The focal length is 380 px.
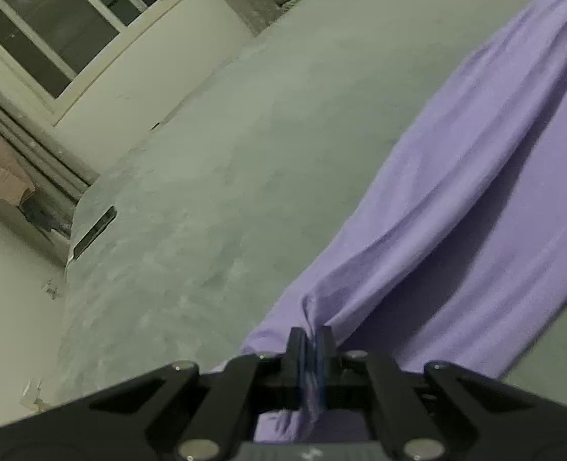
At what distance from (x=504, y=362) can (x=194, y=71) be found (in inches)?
102.26

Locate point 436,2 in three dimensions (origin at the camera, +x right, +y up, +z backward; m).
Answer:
(0.238, 0.373, -0.498)

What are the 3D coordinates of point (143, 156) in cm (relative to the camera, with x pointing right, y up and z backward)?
(-43.4, 22.9, -110.9)

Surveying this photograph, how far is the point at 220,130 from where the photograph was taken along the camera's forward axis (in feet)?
2.348

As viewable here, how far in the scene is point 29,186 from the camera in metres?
1.796

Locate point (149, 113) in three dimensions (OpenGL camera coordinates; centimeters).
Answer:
(-89.8, 78.0, -234.2)

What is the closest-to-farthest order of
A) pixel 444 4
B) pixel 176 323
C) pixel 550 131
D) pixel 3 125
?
pixel 550 131, pixel 176 323, pixel 444 4, pixel 3 125

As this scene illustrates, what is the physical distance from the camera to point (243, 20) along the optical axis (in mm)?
2361

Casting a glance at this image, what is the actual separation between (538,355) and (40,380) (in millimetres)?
1658

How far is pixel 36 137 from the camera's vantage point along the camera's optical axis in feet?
6.401

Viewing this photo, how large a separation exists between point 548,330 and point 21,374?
1.644 meters

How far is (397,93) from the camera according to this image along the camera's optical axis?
0.377 meters

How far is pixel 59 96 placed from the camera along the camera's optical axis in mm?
2089

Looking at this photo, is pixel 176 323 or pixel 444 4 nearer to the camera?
pixel 176 323

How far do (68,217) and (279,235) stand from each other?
2.237 metres

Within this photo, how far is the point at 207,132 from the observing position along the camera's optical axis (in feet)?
2.538

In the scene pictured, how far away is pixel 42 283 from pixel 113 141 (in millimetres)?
1016

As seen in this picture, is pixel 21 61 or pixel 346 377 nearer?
pixel 346 377

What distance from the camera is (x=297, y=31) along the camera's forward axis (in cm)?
93.3

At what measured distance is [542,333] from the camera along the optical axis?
0.475 feet

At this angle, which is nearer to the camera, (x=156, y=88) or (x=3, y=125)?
(x=3, y=125)

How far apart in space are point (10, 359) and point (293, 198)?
1.488m

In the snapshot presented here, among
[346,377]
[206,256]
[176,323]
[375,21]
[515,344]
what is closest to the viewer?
[346,377]
